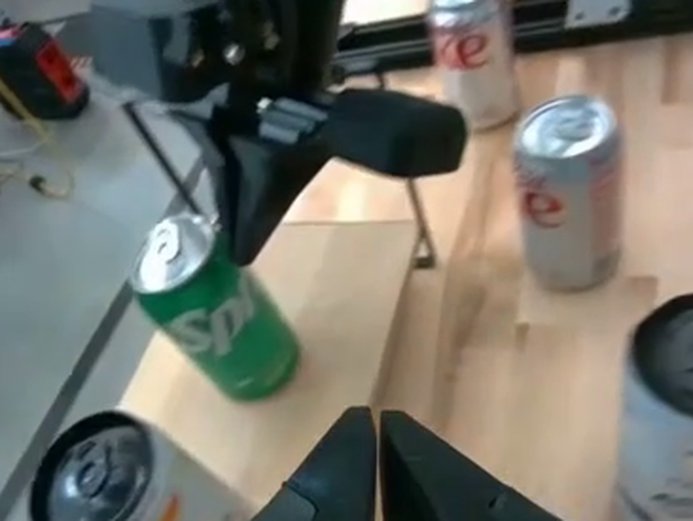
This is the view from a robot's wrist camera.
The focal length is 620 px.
teleop here, will the green can at (203, 296) fit between the pads at 1 inch open? (Y/N) N
Estimate the camera's range to the green can at (203, 296). Measure in inches. Around 13.3 inches
Find the real distance, not the image one, between the silver-topped can at (127, 503) and the red-lettered can at (476, 27). Measure in inches. Around 17.5 inches
Compare the silver-topped can at (127, 503) with the red-lettered can at (476, 27): which one is closer to the camera? The silver-topped can
